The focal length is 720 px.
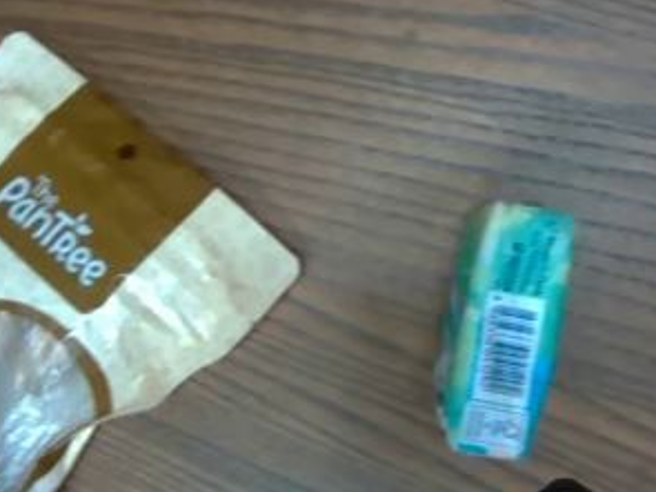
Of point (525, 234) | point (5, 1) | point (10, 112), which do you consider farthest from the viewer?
point (5, 1)

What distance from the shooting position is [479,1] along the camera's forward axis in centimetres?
26.5

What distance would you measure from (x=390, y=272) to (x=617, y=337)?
8.2 cm

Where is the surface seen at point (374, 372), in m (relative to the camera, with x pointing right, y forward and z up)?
(0.017, 0.272, -0.047)

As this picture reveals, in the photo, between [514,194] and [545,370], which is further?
[514,194]

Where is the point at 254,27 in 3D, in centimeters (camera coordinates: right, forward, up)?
(-2.9, 27.8, 8.5)

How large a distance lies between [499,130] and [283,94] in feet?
0.267

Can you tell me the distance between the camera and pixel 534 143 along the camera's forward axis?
0.262m

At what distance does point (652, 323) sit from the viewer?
25.6 centimetres

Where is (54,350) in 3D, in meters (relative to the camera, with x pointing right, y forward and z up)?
(-0.097, 0.249, -0.037)

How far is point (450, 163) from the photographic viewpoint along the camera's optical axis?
267mm

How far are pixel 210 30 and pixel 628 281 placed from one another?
0.181m

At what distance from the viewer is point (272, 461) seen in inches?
11.00

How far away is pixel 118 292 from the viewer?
251 mm

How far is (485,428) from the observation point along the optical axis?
0.699 feet

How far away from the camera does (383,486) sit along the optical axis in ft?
0.893

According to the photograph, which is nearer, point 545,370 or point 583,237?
point 545,370

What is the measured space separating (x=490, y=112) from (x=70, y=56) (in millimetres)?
170

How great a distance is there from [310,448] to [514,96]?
151mm

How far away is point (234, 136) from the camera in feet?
0.919

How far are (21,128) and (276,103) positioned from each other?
0.324 ft

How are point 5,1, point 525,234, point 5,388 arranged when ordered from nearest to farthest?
point 525,234 → point 5,388 → point 5,1

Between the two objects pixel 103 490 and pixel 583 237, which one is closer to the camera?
pixel 583 237
